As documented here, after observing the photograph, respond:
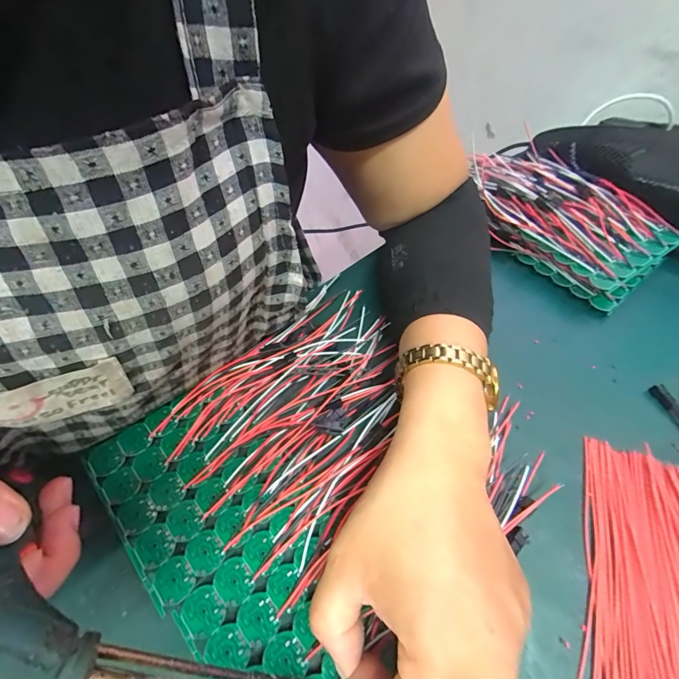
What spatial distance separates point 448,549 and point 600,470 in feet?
0.50

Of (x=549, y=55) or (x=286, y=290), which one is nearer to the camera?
(x=286, y=290)

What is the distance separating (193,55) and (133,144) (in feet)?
0.13

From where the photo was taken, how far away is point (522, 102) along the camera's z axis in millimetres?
508

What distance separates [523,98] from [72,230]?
0.60m

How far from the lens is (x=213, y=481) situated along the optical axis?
0.22 meters

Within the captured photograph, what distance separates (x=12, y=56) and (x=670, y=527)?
35.4cm

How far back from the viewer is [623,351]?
0.28m

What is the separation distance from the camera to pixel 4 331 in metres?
0.14

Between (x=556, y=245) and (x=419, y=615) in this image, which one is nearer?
(x=419, y=615)

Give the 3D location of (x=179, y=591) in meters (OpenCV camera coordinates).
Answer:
(-0.082, 0.129, 0.190)

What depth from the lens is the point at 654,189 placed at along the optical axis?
13.31 inches

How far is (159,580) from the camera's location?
19.3cm

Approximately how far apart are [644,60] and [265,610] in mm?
623

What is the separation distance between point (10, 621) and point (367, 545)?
116 mm

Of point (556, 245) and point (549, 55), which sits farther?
point (549, 55)

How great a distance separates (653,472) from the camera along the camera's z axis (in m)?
0.22

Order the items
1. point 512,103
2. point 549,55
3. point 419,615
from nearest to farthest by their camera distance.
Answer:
point 419,615 < point 549,55 < point 512,103

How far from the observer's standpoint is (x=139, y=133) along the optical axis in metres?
0.12

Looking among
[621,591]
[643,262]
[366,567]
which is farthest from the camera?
[643,262]

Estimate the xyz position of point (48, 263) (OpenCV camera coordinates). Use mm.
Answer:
(-104, -27, 133)

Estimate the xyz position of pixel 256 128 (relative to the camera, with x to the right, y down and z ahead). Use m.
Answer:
(-0.033, -0.086, 0.148)

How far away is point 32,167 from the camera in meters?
0.12
